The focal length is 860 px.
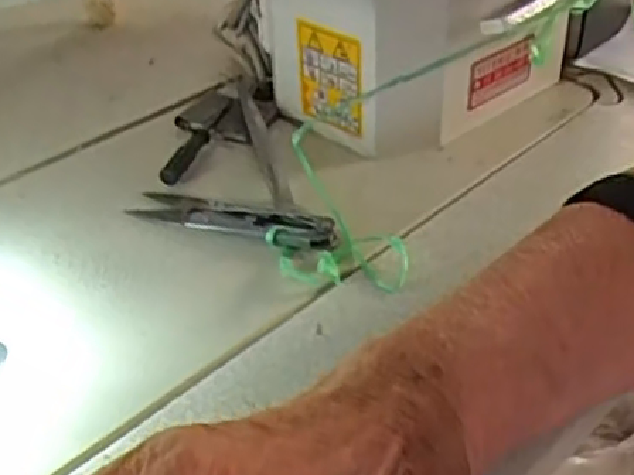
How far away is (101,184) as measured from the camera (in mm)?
424

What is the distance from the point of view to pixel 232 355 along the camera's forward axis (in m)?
0.33

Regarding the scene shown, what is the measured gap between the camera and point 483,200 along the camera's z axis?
1.321 feet

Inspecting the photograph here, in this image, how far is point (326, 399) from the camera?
0.26m

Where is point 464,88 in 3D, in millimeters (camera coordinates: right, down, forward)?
(75, -76, 435)

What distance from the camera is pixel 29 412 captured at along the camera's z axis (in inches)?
12.43

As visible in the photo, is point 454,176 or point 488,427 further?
point 454,176

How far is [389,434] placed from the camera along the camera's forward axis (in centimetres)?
24.0

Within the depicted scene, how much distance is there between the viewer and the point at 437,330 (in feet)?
0.88

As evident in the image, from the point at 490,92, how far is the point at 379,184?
86mm

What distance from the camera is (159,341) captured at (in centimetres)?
33.9

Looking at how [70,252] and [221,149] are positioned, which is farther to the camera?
[221,149]

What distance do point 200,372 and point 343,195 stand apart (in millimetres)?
125

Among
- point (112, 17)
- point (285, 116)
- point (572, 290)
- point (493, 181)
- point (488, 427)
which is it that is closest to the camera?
point (488, 427)

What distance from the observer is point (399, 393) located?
25.2 cm

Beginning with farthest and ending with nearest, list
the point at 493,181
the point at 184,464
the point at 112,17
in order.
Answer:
the point at 112,17 → the point at 493,181 → the point at 184,464

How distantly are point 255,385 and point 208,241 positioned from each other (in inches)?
3.62

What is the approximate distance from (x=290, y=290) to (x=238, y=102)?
0.15 metres

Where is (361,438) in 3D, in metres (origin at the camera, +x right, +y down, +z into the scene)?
(0.012, 0.056, 0.236)

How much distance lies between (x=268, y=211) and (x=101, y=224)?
0.254 feet

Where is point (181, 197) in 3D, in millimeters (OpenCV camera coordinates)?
(-65, -19, 413)

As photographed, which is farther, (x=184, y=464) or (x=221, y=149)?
(x=221, y=149)

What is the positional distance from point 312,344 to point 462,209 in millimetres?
105
